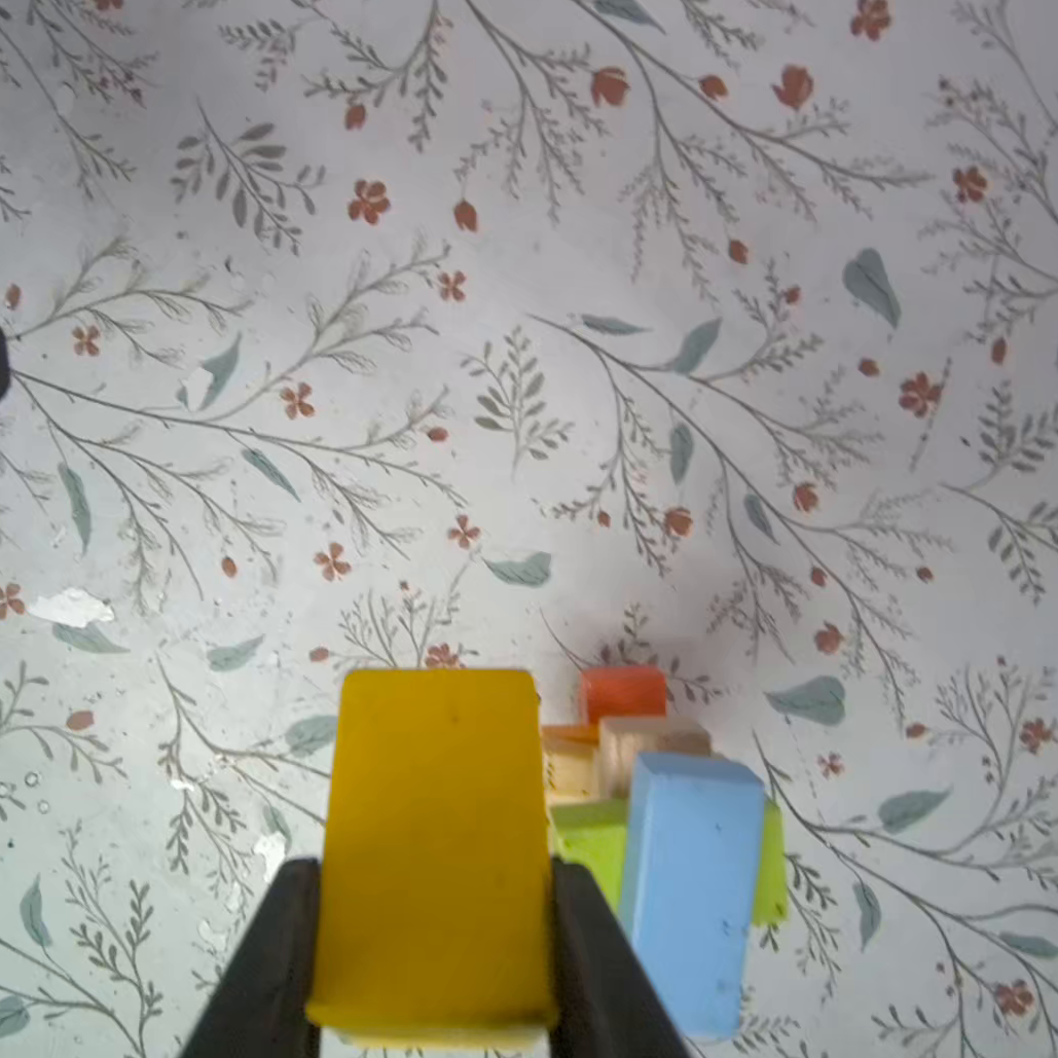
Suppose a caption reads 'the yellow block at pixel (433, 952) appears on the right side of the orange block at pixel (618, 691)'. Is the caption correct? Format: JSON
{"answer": "no"}
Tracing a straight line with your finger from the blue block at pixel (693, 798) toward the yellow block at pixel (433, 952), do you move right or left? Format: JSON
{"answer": "left"}
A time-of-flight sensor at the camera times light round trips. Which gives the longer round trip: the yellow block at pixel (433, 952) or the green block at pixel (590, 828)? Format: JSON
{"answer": "the green block"}
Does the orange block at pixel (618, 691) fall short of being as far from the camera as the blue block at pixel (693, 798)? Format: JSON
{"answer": "no"}
